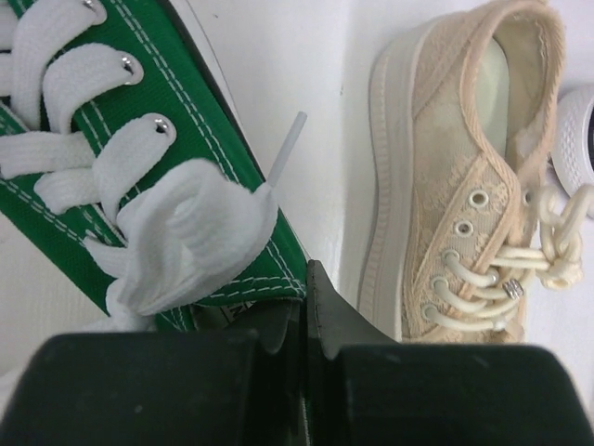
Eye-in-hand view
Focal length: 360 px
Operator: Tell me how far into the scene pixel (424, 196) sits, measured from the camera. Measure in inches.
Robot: About 7.3 in.
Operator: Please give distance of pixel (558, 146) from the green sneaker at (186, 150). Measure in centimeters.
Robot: Looks like 25.5 cm.
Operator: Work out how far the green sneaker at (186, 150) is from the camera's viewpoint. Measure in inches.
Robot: Roughly 3.9 in from the viewpoint.
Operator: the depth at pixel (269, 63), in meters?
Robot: It's 0.218 m away.
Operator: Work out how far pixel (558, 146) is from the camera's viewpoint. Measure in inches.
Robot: About 9.6 in from the camera.
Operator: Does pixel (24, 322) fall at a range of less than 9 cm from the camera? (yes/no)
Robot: no
